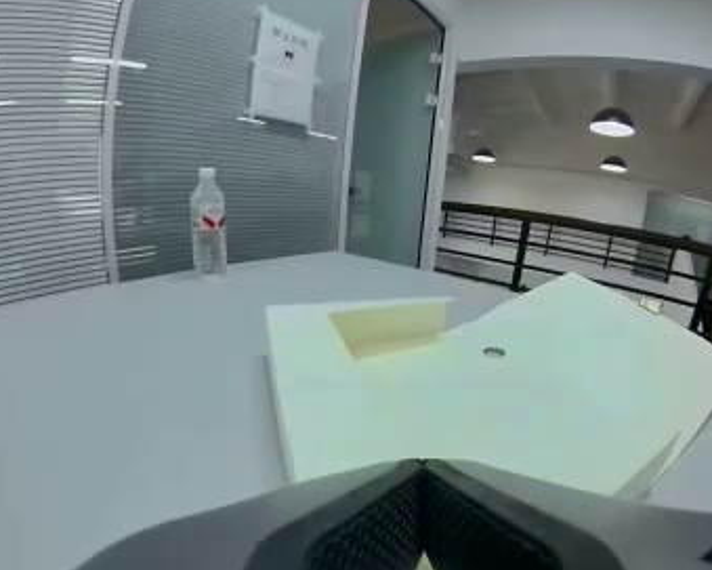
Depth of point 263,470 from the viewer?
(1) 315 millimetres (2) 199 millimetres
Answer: 2
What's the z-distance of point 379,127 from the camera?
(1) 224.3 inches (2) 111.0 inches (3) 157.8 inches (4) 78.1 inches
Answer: 4
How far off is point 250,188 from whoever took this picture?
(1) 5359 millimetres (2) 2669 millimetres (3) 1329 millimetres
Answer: 3
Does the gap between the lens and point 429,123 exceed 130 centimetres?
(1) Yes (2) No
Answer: 1
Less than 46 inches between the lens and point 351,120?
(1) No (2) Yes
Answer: 1
